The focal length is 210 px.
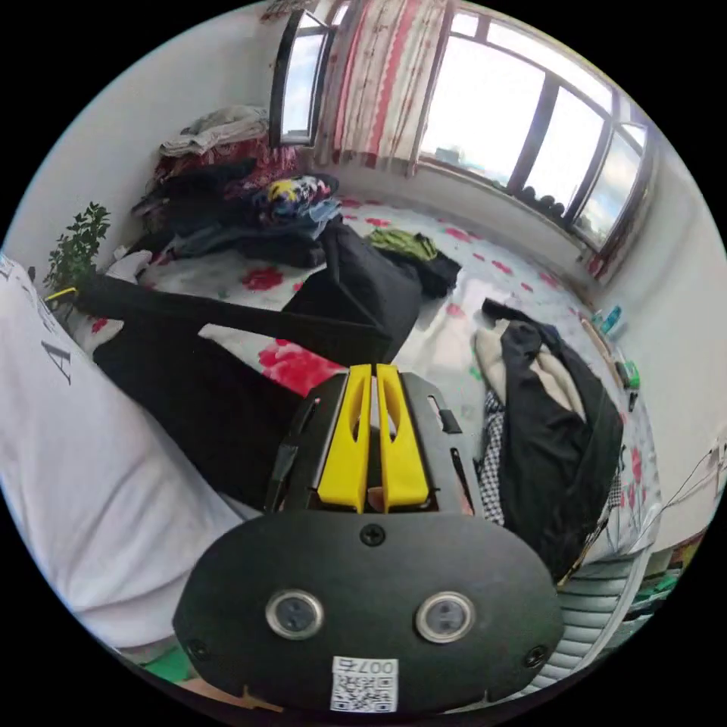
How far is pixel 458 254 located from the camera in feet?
2.99

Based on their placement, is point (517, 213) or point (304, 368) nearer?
point (304, 368)

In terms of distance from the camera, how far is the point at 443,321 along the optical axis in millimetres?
592

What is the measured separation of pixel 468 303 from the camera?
676mm

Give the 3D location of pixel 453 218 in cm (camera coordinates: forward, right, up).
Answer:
(121.6, 63.7, 108.3)

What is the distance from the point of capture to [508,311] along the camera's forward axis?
23.58 inches

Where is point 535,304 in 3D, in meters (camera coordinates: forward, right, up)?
(0.817, 0.841, 0.320)

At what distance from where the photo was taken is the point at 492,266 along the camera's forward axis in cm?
93.5

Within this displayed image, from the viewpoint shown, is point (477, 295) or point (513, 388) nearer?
point (513, 388)

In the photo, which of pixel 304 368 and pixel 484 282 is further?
pixel 484 282

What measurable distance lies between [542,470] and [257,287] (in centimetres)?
82.3

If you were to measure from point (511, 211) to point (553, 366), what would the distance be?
4.631 feet

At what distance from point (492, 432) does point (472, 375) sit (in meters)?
0.17

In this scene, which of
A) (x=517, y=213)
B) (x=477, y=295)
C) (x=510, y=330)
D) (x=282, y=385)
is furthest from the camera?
(x=517, y=213)

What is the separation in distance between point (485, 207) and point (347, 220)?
1.04 meters

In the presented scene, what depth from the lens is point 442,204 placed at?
1160 mm

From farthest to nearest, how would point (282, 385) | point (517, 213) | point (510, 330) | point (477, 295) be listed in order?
point (517, 213)
point (477, 295)
point (510, 330)
point (282, 385)

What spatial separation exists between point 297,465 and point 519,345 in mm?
618

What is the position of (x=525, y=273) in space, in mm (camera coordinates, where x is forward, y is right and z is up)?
(1027, 1012, 604)

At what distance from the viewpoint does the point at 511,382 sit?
0.40 metres

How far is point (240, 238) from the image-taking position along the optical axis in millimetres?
610

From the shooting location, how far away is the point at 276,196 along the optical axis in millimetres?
417

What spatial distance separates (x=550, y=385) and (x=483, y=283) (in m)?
0.57
